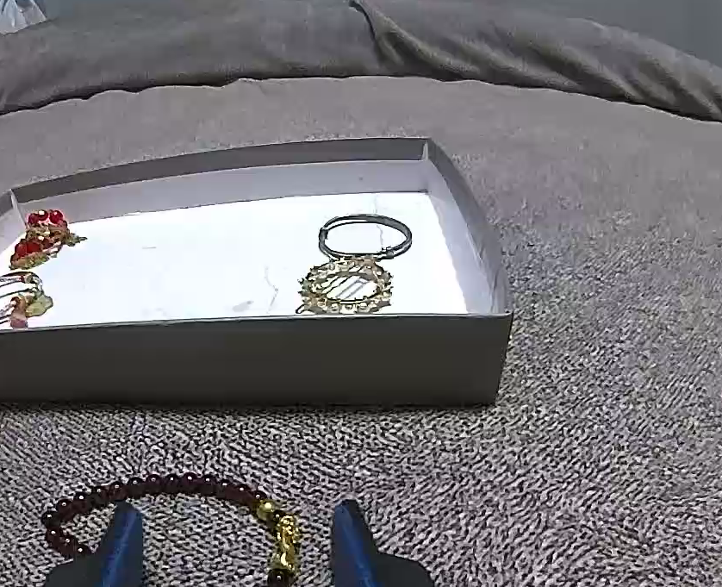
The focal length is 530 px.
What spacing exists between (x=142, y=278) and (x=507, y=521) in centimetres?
20.8

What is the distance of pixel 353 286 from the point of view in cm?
23.5

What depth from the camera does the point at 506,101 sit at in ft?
1.931

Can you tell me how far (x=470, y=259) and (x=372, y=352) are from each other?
3.42 inches

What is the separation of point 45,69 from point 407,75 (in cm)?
61.9

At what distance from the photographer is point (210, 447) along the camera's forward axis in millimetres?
154

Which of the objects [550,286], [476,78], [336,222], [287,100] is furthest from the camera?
[476,78]

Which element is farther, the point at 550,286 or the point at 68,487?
the point at 550,286

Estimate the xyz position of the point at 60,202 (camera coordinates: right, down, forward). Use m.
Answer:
(-0.203, -0.071, 0.325)

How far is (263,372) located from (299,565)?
0.064m

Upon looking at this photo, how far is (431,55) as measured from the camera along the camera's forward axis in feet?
2.258

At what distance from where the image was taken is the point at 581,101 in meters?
0.633

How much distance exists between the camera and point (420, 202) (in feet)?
1.040

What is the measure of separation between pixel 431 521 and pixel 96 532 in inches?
3.68

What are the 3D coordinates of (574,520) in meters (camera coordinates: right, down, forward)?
(0.062, 0.058, 0.129)

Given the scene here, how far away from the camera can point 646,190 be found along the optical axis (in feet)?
1.198

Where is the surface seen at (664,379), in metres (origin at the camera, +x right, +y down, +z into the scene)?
(0.122, 0.027, 0.183)

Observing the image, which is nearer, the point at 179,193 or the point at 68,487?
the point at 68,487

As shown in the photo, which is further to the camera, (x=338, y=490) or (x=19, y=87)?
(x=19, y=87)

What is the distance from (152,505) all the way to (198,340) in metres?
0.053

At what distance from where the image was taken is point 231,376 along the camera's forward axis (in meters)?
0.165

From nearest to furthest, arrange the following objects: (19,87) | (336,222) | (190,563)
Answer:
(190,563) < (336,222) < (19,87)

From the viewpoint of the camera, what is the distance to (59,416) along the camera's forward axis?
0.164 meters
